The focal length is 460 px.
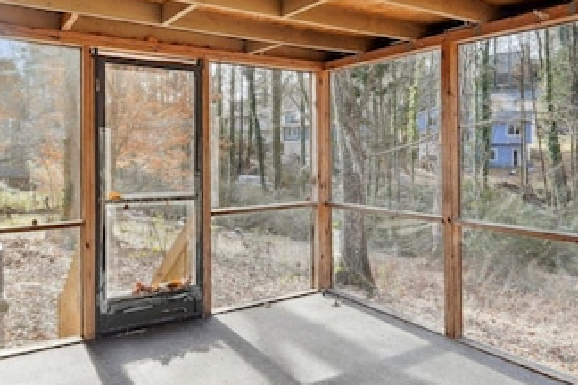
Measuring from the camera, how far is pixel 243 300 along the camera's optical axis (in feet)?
15.2

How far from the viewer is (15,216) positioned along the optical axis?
3282mm

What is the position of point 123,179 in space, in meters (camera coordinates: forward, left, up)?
(3.70, 1.38, 0.13)

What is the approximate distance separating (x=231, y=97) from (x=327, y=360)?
2.49 metres

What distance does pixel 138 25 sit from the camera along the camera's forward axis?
349 centimetres

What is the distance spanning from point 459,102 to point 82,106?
9.77ft

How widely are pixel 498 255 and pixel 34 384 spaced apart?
4758 millimetres

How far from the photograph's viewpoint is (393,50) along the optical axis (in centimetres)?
405

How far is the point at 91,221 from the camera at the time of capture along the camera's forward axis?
3.54m

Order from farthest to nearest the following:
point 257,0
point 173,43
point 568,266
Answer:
1. point 568,266
2. point 173,43
3. point 257,0

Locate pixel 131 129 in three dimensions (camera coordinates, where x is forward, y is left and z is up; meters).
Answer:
(3.71, 1.34, 0.55)

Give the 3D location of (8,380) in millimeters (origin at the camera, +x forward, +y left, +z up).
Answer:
(2959, 1806, -1179)

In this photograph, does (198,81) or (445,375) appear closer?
(445,375)

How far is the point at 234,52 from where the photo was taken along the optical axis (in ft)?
13.3

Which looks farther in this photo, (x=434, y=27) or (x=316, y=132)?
(x=316, y=132)

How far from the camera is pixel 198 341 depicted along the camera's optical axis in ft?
12.1

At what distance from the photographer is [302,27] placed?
3.74 metres

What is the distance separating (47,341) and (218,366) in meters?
1.38

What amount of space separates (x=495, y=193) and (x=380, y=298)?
191 cm

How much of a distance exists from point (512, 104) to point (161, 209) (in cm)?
393

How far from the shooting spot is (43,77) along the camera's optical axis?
328cm

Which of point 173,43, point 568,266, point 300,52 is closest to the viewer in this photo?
point 173,43

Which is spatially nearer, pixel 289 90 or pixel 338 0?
pixel 338 0
